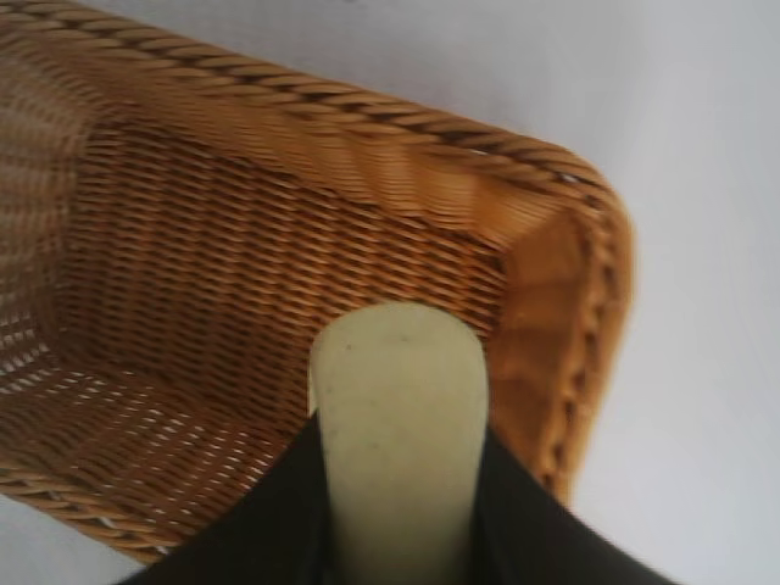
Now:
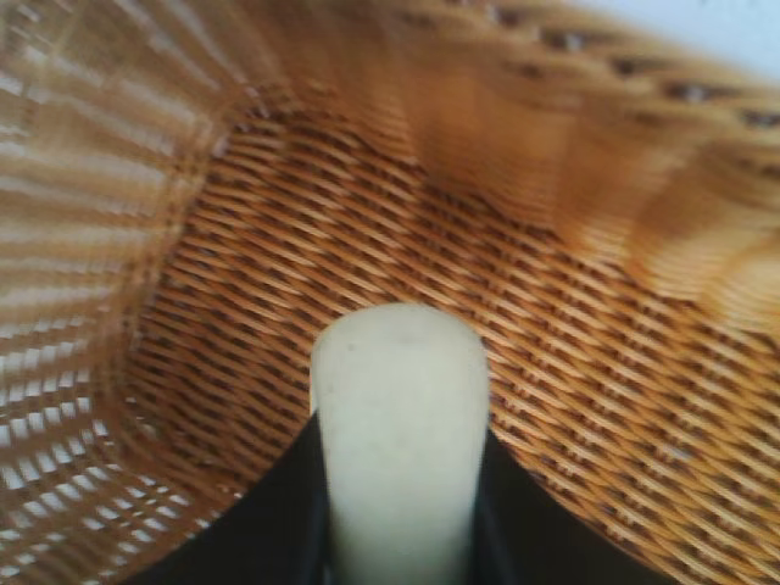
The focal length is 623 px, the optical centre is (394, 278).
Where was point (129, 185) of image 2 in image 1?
[24, 186]
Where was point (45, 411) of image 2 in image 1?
[4, 338]
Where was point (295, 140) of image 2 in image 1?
[129, 136]
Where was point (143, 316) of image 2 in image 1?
[58, 272]
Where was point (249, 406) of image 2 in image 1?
[136, 316]
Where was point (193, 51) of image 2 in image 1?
[40, 93]
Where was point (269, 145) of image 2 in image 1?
[114, 143]
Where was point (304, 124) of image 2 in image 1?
[133, 125]
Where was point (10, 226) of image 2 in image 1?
out of view
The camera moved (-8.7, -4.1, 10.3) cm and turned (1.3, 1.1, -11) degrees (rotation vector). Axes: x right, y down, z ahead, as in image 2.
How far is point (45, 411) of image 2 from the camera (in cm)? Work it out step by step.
In image 1: (4, 338)
Lens distortion: small
Corrected for the turn = (4, 338) rotated by (-1.3, -1.1, 11) degrees = (-19, 275)
Shift in y = 275 - 411 = -136 px
Pixels from centre = 275 - 278 = -3 px
Depth = (focal length * move down - pixels from centre * move ahead) / shift = (623 * (-4.1) - (-3) * 10.3) / (-136) = (-2554.3 - (-30.9)) / (-136) = -2523.4 / (-136) = 18.6 cm
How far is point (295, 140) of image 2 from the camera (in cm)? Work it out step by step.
In image 1: (129, 136)
Lens distortion: small
Corrected for the turn = (129, 136) rotated by (-1.3, -1.1, 11) degrees = (147, 101)
Shift in x = 147 - 295 = -148 px
Pixels from centre = 147 - 394 = -247 px
Depth = (focal length * move right - pixels from centre * move ahead) / shift = (623 * (-8.7) - (-247) * 10.3) / (-148) = (-5420.1 - (-2544.1)) / (-148) = -2876 / (-148) = 19.4 cm
